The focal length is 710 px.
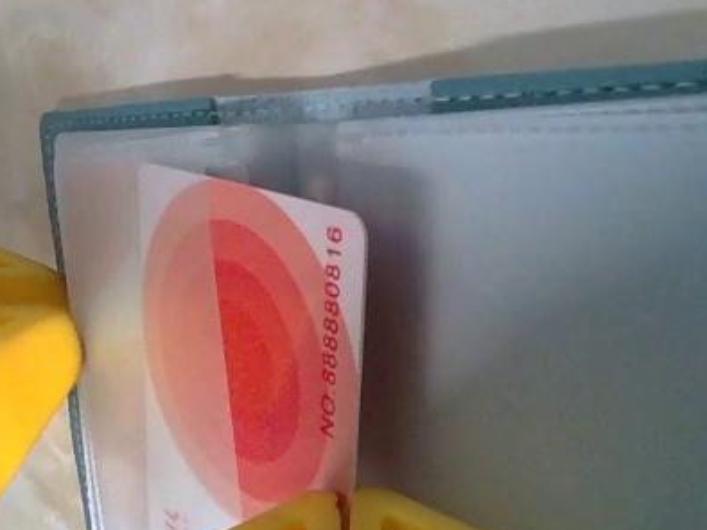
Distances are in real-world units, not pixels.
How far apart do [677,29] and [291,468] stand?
0.072m

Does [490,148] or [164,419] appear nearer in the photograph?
[490,148]

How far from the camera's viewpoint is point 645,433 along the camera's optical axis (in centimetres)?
8.1

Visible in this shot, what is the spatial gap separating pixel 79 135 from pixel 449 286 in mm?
84

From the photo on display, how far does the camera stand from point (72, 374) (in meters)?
0.138

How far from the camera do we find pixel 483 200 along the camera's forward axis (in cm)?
8.9

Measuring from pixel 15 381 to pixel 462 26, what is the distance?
96 mm

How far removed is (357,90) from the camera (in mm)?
102

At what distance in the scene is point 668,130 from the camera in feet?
0.247

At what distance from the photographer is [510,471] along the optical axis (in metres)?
0.093

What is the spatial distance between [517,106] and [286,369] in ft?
0.149

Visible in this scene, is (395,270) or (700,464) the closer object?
(700,464)

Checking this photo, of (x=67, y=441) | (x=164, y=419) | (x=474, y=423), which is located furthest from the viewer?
(x=67, y=441)

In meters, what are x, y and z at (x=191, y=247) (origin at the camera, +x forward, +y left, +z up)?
(0.108, 0.025, 0.003)

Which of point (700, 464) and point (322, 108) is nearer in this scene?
point (700, 464)

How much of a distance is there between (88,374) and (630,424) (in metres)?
0.105

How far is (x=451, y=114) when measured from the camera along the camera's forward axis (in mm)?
91

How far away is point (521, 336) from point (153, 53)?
86 millimetres

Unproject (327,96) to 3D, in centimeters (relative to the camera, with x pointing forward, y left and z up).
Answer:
(10.6, 0.4, 2.5)

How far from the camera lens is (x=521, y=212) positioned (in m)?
0.086

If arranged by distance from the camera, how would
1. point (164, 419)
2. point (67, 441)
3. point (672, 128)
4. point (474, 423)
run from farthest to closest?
point (67, 441)
point (164, 419)
point (474, 423)
point (672, 128)

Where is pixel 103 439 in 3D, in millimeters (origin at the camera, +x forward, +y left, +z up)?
(145, 52, -36)

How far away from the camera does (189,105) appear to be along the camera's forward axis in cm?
12.5
